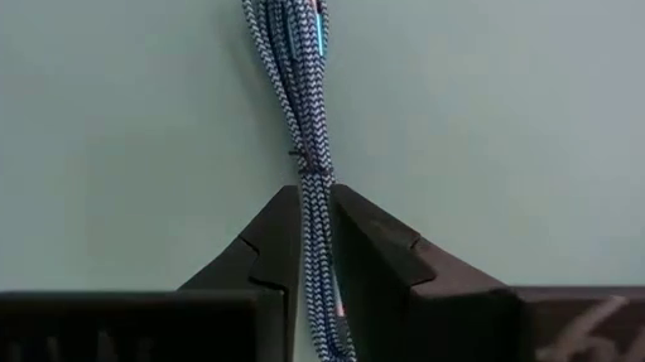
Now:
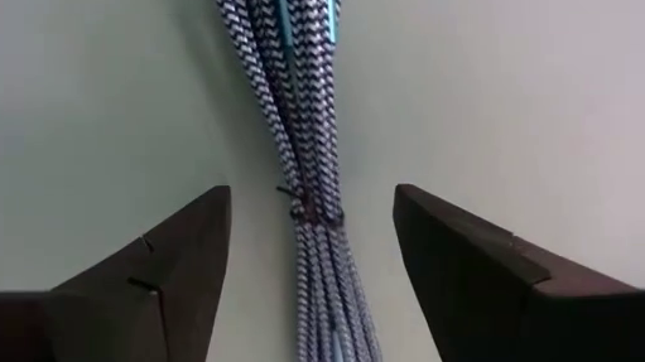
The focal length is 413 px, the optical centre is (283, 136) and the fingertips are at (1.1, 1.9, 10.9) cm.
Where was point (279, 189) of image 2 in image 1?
[290, 153]
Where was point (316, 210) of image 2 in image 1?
[313, 163]
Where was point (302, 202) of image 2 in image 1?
[305, 159]
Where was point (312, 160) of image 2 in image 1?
[309, 128]
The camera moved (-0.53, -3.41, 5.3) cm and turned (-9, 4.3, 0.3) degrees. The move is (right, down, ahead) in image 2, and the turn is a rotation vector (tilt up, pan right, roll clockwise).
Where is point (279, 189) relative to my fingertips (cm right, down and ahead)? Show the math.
Match in image 1: (290, 153)
Lens distortion: small
Without the rotation = (290, 153) rotated by (9, -4.3, -0.3) degrees = (259, 88)
Disparity in y = 88 - 189 = -101 px
Pixels from centre = 88 - 136 = -48 px
Depth = (focal length * move down - pixels from centre * move ahead) / disparity = (413 * (-3.41) - (-48) * 5.3) / (-101) = (-1408.33 - (-254.4)) / (-101) = -1153.93 / (-101) = 11.4 cm
Right of the camera = (x - centre x) * depth / focal length = (279 - 283) * 11.4 / 413 = -0.1 cm
Down from the camera = (y - centre y) * depth / focal length = (189 - 136) * 11.4 / 413 = 1.5 cm
From the fingertips = (right, down, depth) - fingertips = (-0.1, 1.5, 11.4) - (1.1, 1.9, 10.9) = (-1.2, -0.4, 0.5) cm
Would the fingertips close on that exact spot? maybe
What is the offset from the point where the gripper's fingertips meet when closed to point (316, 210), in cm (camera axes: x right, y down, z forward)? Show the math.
Match in image 1: (313, 163)
Lens distortion: small
Without the rotation = (313, 163) rotated by (9, -4.3, -0.3) degrees = (282, 98)
Disparity in y = 98 - 210 = -112 px
Pixels from centre = 98 - 136 = -38 px
Depth = (focal length * move down - pixels from centre * move ahead) / disparity = (413 * (-3.41) - (-38) * 5.3) / (-112) = (-1408.33 - (-201.4)) / (-112) = -1206.93 / (-112) = 10.8 cm
Right of the camera = (x - centre x) * depth / focal length = (316 - 283) * 10.8 / 413 = 0.9 cm
Down from the camera = (y - centre y) * depth / focal length = (210 - 136) * 10.8 / 413 = 1.9 cm
From the fingertips = (right, down, depth) - fingertips = (0.9, 1.9, 10.8) - (1.1, 1.9, 10.9) = (-0.2, 0.0, -0.1) cm
Would the fingertips close on that exact spot? yes
